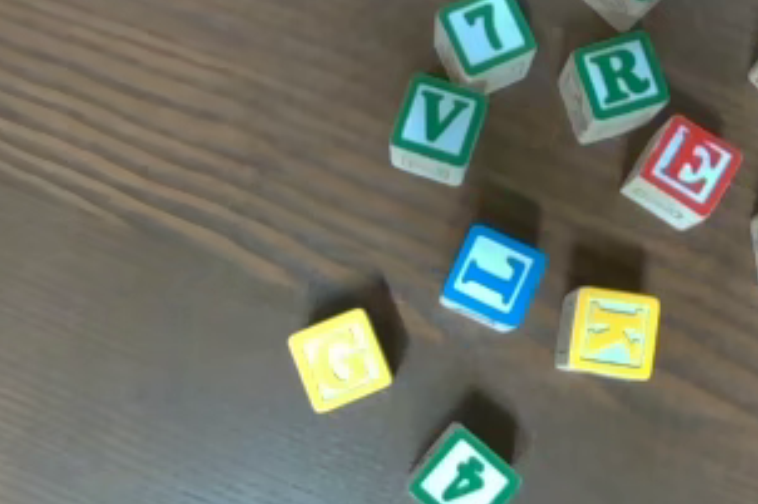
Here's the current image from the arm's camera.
- What's the 3D distance the blue cube at column 498, row 269 to the red-lettered wooden cube at column 681, row 176 (centimeters)?
- Approximately 7.6 centimetres.
- What distance separates the red-lettered wooden cube at column 681, row 176 from the camera (centimeters)?
- Around 30.0 centimetres.
- To pick up the blue cube at column 498, row 269, how wide is it across (centimeters)?
- 3.1 centimetres or so.
- Determine whether the yellow cube at column 342, row 364 is narrower than 1 centimetre. Reply YES or NO.
- NO
- Teleop here, how wide is the red-lettered wooden cube at column 681, row 176 so I can set the jaws (centimeters)?
- I'd estimate 3.2 centimetres.
- What depth does the camera see the yellow cube at column 342, row 364 at (centimeters)?
- 29.4 centimetres.
